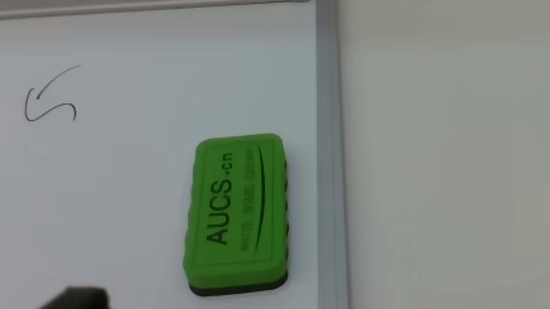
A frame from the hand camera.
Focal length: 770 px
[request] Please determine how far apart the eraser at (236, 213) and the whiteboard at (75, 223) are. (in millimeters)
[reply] approx 111 millimeters
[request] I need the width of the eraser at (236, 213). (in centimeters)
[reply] Approximately 5.7 centimeters.
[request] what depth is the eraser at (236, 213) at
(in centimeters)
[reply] That's 45.4 centimeters.
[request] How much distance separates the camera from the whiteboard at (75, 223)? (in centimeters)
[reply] That's 48.6 centimeters.
